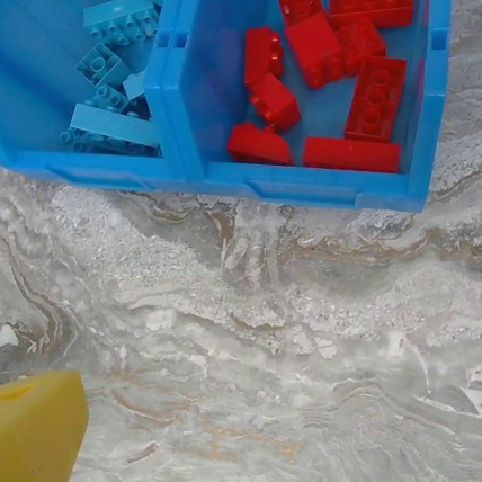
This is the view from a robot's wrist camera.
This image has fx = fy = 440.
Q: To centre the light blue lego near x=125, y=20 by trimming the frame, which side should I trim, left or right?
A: Right
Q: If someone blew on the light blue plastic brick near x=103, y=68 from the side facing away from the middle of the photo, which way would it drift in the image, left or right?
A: Right
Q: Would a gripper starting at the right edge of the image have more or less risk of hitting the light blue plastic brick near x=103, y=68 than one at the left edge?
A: Less
